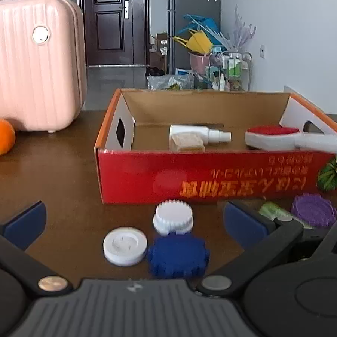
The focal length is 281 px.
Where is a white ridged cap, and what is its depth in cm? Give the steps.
Location: (174, 217)
Edge pixels: (153, 219), (193, 216)
Size in pixels = √((193 - 153)² + (219 - 216)²) = 40 px
Actual size ≈ 4.0 cm
Distance = focal length · actual size / size in pixels = 281 · 4.0 / 40 = 28.1 cm
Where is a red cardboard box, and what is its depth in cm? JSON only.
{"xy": [212, 176], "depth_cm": 28.3}
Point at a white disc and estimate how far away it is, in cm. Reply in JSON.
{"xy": [125, 246], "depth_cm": 23.9}
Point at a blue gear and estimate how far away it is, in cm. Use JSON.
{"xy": [178, 257], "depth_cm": 21.6}
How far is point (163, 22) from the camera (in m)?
4.34
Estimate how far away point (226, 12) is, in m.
2.46
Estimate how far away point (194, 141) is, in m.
0.37
